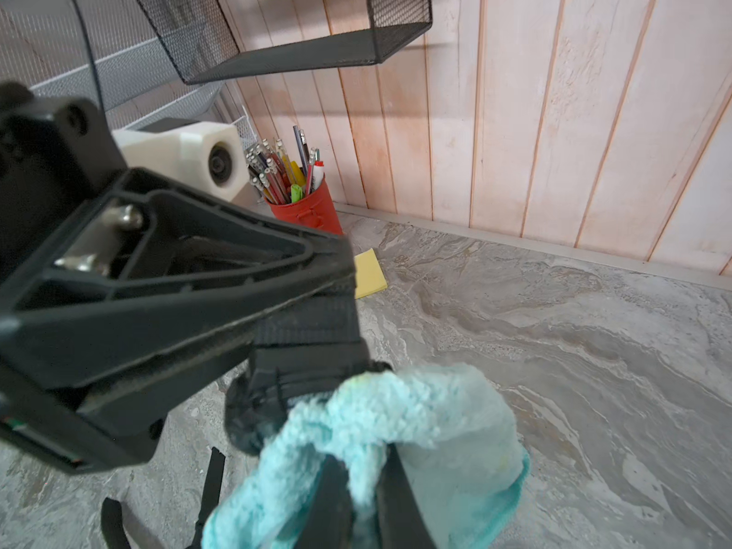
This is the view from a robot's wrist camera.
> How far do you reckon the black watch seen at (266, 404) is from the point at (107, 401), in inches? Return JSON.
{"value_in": 1.6}
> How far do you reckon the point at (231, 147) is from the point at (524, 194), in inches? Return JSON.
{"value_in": 15.6}
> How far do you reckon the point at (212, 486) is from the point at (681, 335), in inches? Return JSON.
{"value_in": 19.1}
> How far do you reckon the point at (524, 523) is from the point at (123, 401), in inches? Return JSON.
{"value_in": 11.6}
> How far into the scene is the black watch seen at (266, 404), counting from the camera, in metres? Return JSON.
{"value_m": 0.086}
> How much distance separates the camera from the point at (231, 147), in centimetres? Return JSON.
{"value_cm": 15.3}
